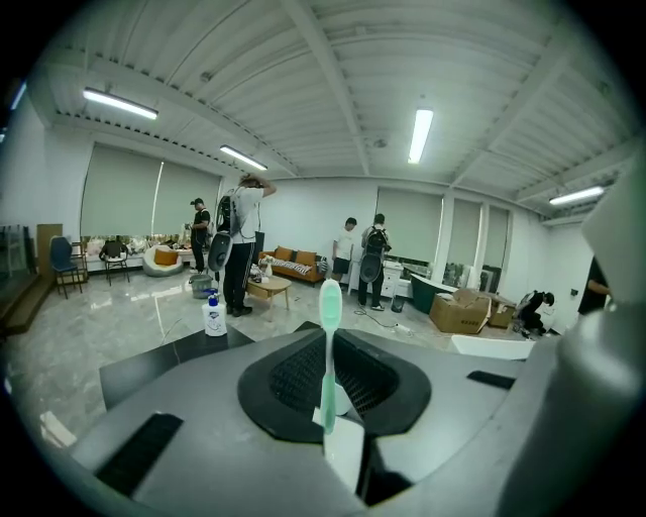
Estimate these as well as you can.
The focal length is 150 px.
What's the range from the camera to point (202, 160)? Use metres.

Looks like 2.879 m.

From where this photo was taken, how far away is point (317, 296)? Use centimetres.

It's 285.0 cm away.

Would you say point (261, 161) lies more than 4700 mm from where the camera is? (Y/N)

N

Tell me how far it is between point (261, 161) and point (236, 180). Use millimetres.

Somewhere around 1361 mm.

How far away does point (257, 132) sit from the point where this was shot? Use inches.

About 86.0 in from the camera.

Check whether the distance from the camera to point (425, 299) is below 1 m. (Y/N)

N

